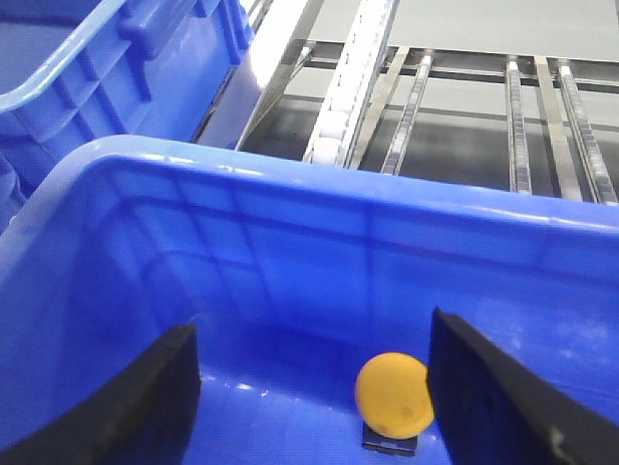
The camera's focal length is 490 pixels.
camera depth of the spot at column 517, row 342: 258 mm.
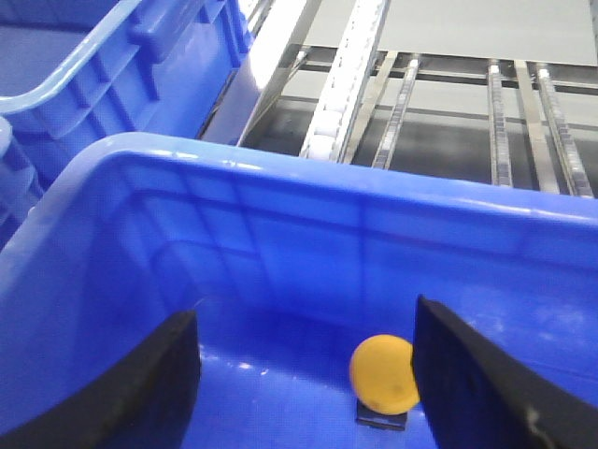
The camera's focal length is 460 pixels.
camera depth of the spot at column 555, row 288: 214 mm.
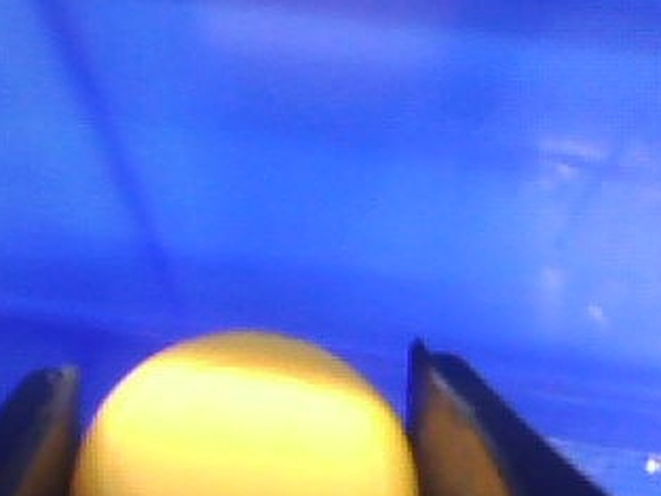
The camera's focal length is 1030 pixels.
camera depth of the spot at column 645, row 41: 81 mm.
